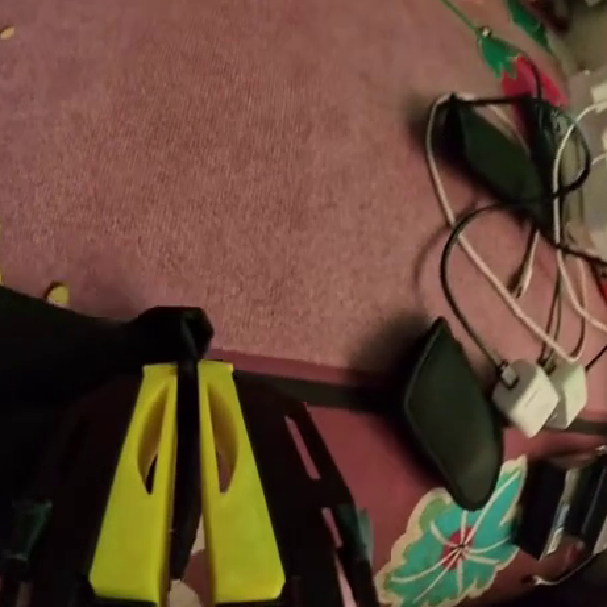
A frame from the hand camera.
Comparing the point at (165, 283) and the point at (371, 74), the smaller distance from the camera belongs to the point at (165, 283).
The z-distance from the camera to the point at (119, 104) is 27.1 cm.
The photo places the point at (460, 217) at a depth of 37.7 cm.
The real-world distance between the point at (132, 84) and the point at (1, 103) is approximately 12.1 cm.
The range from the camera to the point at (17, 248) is 22.5 cm.
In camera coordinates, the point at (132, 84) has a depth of 27.9 cm.
